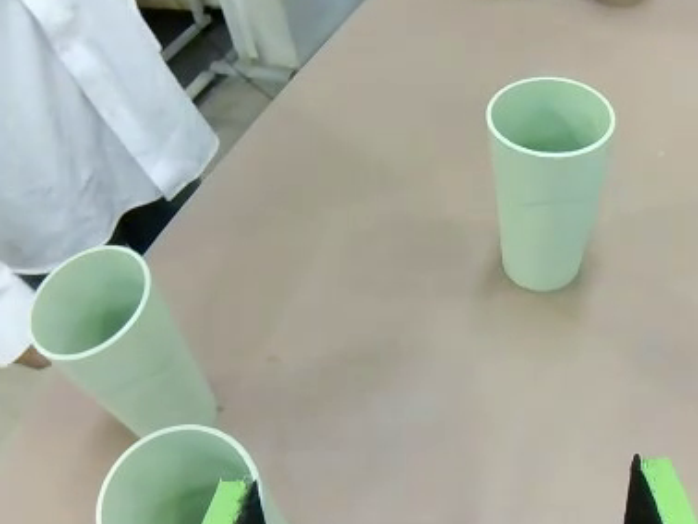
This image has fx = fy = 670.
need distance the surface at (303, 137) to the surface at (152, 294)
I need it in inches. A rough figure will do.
14 in
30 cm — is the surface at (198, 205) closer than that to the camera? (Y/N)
N
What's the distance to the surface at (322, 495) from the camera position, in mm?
458 mm
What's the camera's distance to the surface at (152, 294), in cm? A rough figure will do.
40 cm
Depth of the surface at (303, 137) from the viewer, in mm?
719 mm
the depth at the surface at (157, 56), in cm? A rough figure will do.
77 cm
